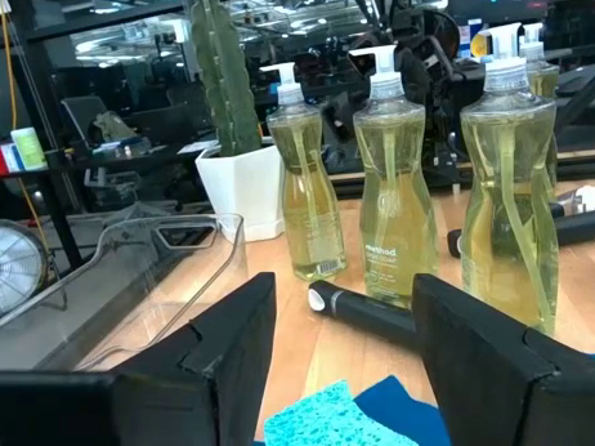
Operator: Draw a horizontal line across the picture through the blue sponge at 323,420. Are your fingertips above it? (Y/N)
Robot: Y.
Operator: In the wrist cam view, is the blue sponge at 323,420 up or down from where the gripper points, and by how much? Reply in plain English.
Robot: 16 cm down in the tool frame.
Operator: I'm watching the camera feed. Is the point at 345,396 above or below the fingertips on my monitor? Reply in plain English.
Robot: The point at 345,396 appears below the fingertips in the photo.
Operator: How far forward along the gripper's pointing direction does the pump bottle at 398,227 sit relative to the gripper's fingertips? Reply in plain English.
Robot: I'd say 24 cm.
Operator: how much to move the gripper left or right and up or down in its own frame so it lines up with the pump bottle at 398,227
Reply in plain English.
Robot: Go 7 cm to the right and 8 cm down.
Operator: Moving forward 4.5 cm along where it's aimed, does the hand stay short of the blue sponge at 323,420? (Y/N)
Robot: Y
